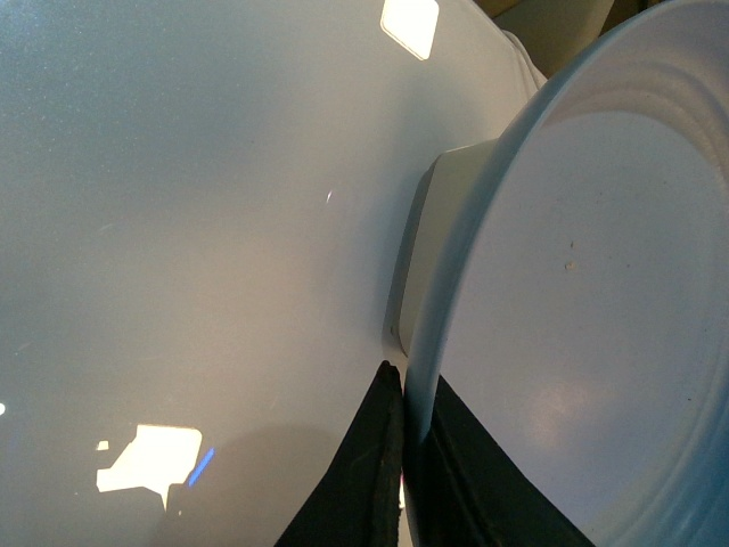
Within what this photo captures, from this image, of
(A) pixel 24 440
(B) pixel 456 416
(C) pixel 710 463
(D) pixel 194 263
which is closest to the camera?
(B) pixel 456 416

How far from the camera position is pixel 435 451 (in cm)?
7.5

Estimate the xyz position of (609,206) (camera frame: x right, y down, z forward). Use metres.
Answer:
(0.077, -0.023, 0.141)

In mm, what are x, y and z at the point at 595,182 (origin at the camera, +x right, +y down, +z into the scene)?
(69, -29, 136)

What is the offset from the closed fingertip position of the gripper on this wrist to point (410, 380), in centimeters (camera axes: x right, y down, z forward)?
(0.0, -0.2, -1.3)

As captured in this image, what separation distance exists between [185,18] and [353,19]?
177 millimetres

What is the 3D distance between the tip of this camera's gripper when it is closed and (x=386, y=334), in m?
0.383

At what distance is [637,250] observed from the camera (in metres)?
0.150

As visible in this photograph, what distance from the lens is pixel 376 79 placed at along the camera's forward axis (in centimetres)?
47.5

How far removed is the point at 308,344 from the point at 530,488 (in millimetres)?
367

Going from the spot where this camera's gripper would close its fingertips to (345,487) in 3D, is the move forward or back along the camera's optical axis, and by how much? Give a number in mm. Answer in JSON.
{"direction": "back", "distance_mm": 36}

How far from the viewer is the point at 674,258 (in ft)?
0.531

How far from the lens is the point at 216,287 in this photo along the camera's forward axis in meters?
0.373

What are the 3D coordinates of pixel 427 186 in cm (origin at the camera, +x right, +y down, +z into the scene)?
(7.2, -10.6, 51.6)

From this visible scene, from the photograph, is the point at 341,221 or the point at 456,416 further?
the point at 341,221

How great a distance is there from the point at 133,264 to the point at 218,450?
0.164m

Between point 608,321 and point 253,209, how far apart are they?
31.0 centimetres

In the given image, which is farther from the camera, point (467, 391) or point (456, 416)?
point (467, 391)

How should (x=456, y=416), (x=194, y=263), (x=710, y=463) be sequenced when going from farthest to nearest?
(x=194, y=263) > (x=710, y=463) > (x=456, y=416)

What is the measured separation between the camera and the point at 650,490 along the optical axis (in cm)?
17.7

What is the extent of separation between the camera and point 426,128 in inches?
20.36

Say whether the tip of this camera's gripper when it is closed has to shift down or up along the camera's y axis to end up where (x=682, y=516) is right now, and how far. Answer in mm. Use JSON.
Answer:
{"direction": "down", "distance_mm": 72}

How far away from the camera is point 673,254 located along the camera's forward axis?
161mm

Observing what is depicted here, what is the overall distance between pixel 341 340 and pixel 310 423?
8.3 centimetres

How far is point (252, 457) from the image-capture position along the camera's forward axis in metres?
0.390

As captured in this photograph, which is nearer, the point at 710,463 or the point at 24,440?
the point at 710,463
